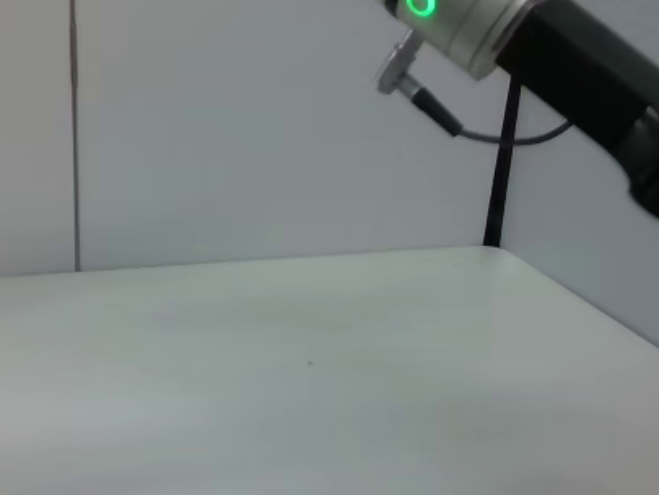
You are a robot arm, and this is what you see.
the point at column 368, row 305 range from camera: 82.5 centimeters
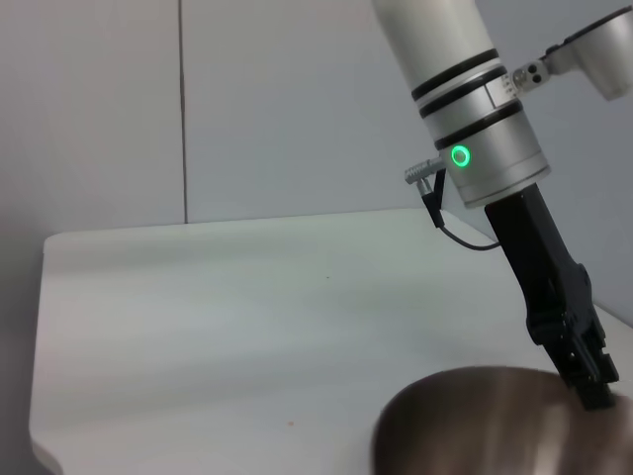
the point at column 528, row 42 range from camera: 76.0 centimeters
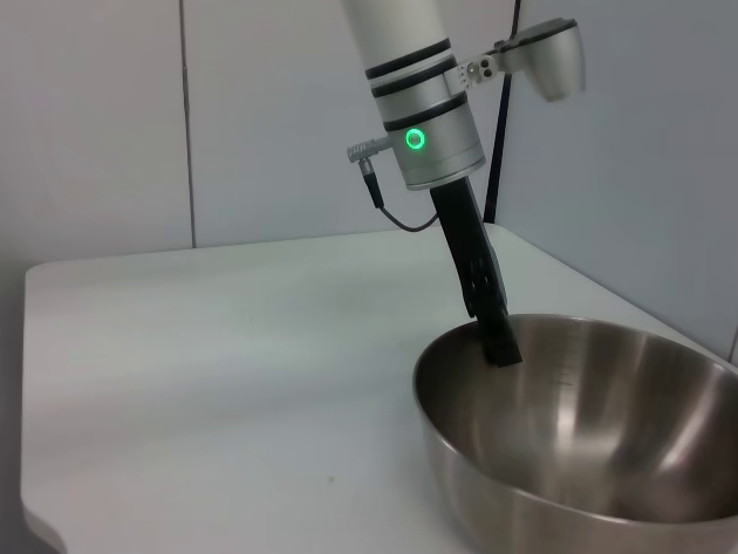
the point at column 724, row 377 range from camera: 45.2 centimeters
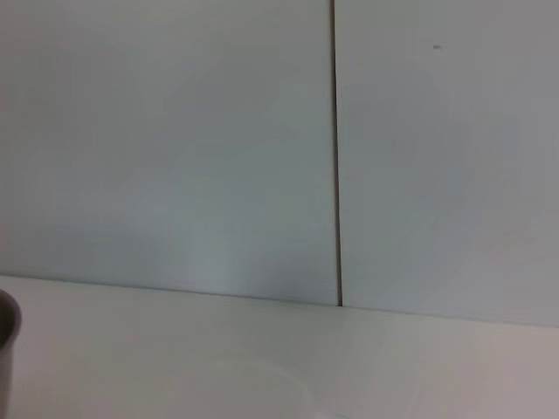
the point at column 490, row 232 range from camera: 40.0 centimeters
